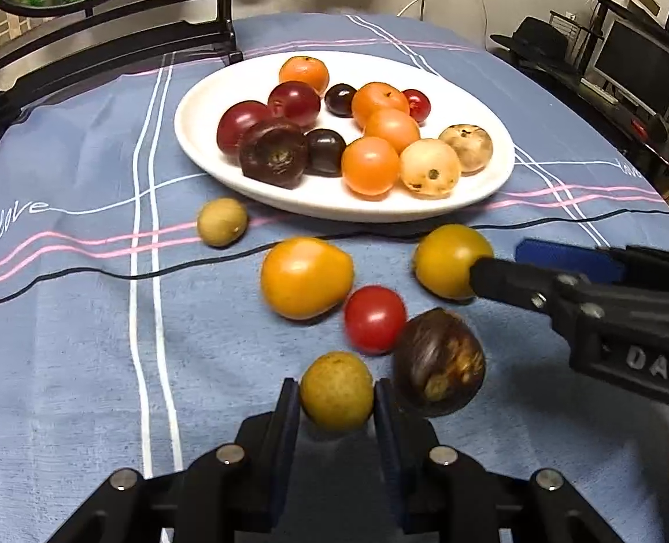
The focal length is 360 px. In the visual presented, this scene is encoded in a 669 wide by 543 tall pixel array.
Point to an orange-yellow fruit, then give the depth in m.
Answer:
(303, 275), 0.147 m

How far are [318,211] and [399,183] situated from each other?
0.072 metres

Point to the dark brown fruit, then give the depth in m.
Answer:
(439,363), 0.125 m

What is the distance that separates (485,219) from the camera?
0.218 m

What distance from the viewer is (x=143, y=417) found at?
0.128m

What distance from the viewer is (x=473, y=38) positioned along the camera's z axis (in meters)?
1.054

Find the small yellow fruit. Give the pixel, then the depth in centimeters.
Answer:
[336, 388], 10.8 centimeters

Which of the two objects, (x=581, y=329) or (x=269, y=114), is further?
(x=269, y=114)

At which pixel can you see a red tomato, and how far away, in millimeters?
[374, 317], 147 millimeters

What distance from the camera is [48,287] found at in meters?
0.150

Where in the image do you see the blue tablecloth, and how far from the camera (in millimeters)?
(45, 363), 131 millimeters

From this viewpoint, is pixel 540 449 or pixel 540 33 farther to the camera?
pixel 540 33

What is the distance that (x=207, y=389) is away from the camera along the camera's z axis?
14.0cm

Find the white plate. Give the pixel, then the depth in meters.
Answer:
(200, 119), 0.237 meters

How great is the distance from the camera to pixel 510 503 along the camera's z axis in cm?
6.1

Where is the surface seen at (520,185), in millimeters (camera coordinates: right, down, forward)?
(146, -70, 247)

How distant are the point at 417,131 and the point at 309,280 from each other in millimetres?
137

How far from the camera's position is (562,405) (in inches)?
5.66

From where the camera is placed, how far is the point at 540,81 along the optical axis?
3.026 ft

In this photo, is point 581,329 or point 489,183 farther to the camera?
point 489,183

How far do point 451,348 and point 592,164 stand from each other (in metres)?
0.311

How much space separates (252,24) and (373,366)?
1.858 ft

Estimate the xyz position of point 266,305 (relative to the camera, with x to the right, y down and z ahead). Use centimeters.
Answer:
(-3.3, 1.6, 17.0)
